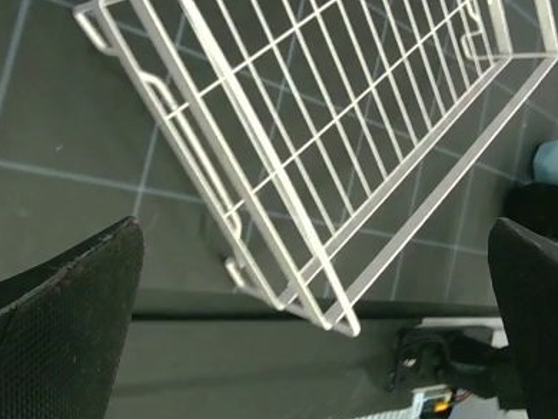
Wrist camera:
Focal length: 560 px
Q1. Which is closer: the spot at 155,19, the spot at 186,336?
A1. the spot at 155,19

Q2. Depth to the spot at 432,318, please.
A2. 67.6cm

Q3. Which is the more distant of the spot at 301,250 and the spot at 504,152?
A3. the spot at 504,152

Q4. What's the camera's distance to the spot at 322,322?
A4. 39.8cm

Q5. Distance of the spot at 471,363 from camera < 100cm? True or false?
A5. true

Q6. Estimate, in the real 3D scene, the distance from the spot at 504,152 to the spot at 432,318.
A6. 24.1cm

